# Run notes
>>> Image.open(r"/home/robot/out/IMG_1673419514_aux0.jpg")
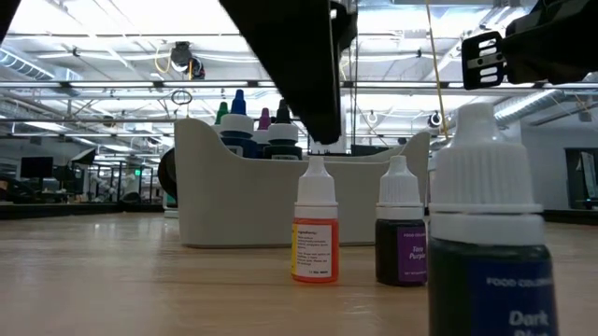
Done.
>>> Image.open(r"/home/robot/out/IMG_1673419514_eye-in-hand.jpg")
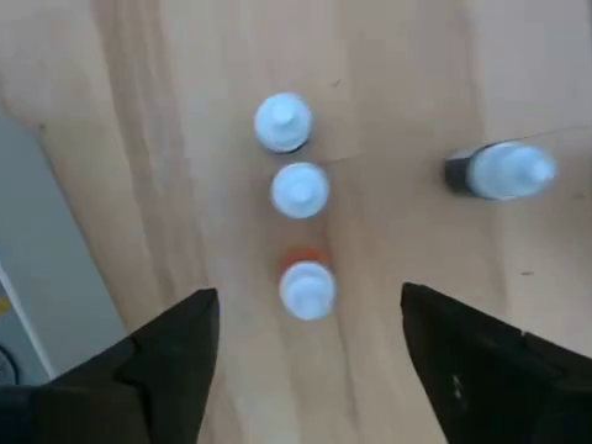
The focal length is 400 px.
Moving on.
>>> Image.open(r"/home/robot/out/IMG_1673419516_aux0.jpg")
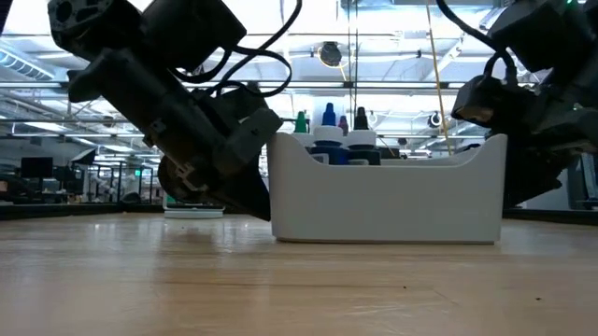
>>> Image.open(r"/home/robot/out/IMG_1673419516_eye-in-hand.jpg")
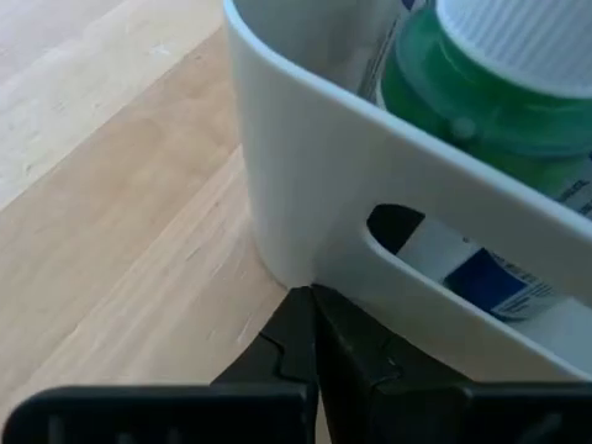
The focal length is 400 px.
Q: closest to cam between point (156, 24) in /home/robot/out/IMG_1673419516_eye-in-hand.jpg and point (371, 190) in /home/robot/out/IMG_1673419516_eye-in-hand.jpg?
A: Point (371, 190) in /home/robot/out/IMG_1673419516_eye-in-hand.jpg
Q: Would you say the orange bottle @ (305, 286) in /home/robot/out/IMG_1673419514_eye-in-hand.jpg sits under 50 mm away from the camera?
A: No
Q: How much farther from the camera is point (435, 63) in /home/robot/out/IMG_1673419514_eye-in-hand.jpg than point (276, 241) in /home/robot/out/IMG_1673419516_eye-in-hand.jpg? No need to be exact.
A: 50 mm
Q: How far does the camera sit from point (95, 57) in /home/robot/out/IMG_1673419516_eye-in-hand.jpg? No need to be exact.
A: 168 mm
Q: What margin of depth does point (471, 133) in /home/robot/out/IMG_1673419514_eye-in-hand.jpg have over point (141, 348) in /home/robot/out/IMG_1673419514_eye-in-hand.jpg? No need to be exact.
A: 89 mm
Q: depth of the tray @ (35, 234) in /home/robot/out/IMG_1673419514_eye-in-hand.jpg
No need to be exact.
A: 125 mm
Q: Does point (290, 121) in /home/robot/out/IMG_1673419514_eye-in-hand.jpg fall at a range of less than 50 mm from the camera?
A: No
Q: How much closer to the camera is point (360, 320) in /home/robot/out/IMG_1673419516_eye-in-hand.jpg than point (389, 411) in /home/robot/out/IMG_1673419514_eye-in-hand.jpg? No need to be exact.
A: 87 mm
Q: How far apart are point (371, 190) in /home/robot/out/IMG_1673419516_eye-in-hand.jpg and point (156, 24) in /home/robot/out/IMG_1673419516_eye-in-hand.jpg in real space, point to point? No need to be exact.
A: 164 mm
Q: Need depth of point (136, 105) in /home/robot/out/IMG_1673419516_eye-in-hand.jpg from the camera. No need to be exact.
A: 157 mm
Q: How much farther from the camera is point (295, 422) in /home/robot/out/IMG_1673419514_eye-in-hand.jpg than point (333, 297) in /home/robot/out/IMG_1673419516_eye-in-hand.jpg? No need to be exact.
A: 73 mm
